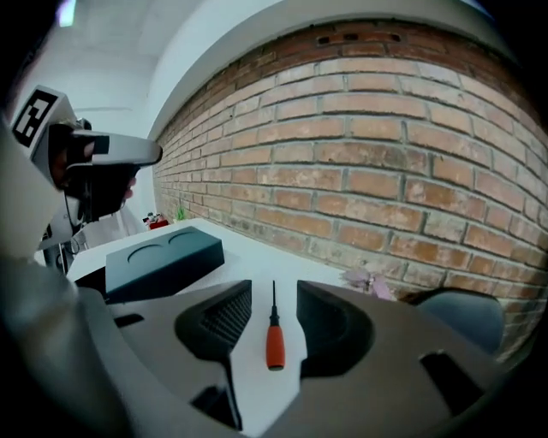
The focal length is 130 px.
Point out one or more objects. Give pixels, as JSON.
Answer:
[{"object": "screwdriver", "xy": [275, 340]}]

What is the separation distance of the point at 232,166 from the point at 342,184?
35.0 centimetres

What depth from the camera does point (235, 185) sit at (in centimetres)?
42.8

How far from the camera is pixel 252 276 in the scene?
26.3cm

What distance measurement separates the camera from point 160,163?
1.03 meters

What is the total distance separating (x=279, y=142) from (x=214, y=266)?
34.6 cm

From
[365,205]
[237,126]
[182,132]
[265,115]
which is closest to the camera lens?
[365,205]

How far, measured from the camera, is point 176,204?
85.0 cm

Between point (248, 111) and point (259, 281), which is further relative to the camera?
point (248, 111)

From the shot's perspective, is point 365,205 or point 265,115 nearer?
point 365,205

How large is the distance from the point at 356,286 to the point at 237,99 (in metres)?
0.60

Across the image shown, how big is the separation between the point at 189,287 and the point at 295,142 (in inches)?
15.61

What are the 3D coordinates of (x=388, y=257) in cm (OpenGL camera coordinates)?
(25.0, -9.0, -21.9)

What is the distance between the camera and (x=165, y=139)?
84.8cm

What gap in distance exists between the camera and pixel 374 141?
193mm

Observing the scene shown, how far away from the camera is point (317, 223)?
0.984 ft

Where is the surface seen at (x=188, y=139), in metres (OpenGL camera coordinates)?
(-0.474, 0.436, -0.580)

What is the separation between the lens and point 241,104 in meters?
0.34
